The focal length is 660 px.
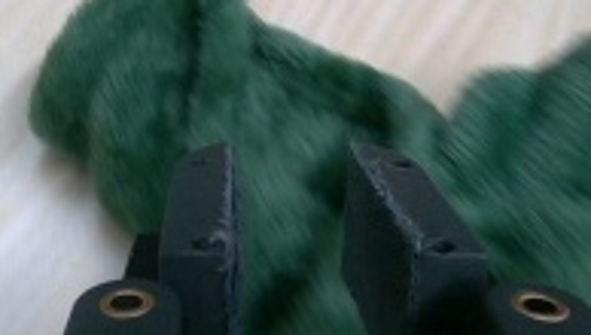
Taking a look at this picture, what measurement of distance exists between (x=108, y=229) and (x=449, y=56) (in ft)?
0.43

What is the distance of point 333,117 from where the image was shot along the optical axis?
7.70 inches

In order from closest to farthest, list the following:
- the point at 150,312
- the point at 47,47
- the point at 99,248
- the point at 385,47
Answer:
the point at 150,312 → the point at 99,248 → the point at 47,47 → the point at 385,47

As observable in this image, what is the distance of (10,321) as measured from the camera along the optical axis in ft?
0.53

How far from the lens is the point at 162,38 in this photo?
183mm

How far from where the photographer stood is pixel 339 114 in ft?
0.64

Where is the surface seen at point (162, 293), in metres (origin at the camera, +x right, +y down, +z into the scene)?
(-0.015, 0.014, 0.073)

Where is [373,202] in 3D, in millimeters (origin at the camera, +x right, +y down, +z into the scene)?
(11, 5, 93)

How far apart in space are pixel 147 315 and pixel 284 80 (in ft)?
0.45

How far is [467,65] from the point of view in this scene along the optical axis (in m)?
0.23

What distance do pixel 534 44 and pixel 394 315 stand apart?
190 millimetres

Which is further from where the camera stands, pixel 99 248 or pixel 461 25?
pixel 461 25

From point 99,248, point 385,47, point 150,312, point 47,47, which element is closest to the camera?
point 150,312

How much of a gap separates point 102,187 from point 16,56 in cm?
5.7

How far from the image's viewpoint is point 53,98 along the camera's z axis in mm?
179

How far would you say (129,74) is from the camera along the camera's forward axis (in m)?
0.18

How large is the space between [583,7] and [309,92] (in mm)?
130

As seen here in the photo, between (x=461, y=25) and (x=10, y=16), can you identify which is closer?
(x=10, y=16)

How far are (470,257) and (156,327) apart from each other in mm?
36

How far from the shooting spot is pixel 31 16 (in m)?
0.20

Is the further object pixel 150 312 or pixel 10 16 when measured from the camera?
pixel 10 16

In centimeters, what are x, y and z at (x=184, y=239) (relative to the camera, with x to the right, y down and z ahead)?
(-1.3, 0.9, 7.9)

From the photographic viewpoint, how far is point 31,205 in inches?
6.91
